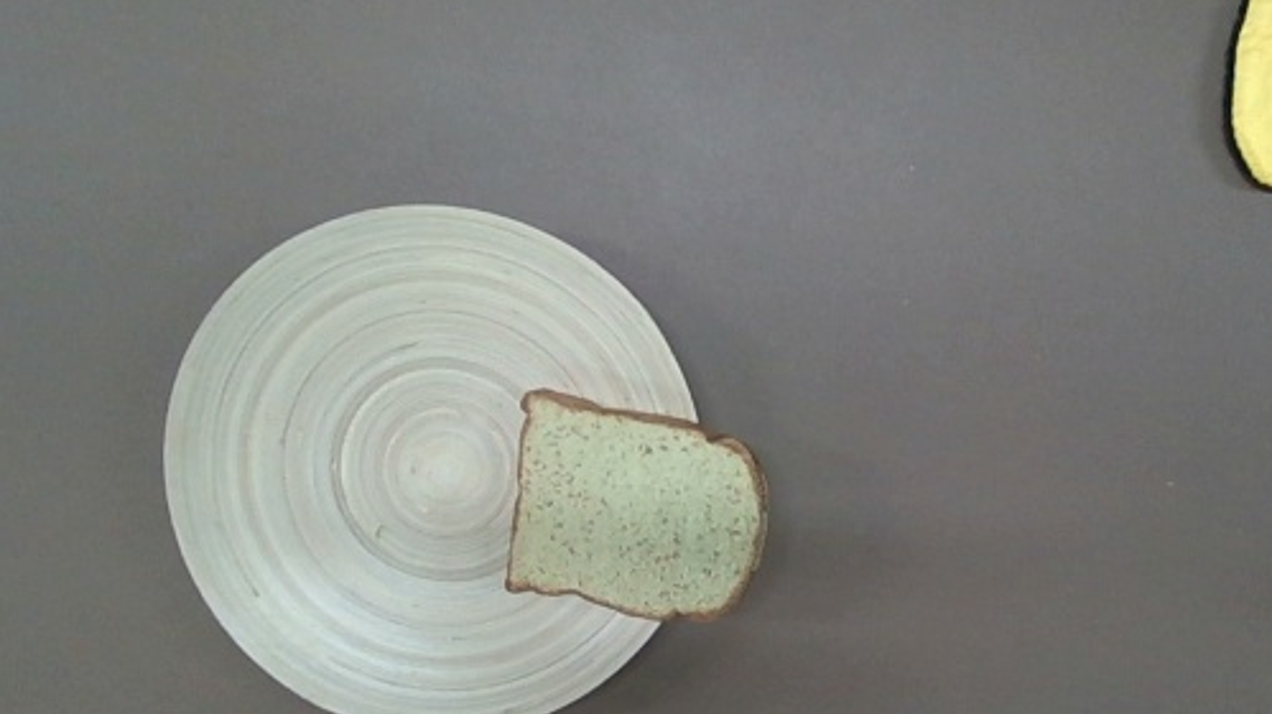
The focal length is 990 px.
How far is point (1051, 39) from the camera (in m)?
0.549
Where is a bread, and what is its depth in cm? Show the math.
Position in the image: (638, 508)
Edge pixels: (518, 489), (765, 539)
Size in pixels = √((765 − 518)² + (539 − 489)²) = 252 px
Physical size ≈ 14.4 cm
Distance from the camera = focal length × physical size / size in pixels = 990 × 14.4 / 252 = 56.6 cm
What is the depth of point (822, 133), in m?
0.557
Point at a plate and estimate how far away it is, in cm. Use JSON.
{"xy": [337, 460], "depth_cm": 57.4}
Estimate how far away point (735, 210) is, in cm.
56.4
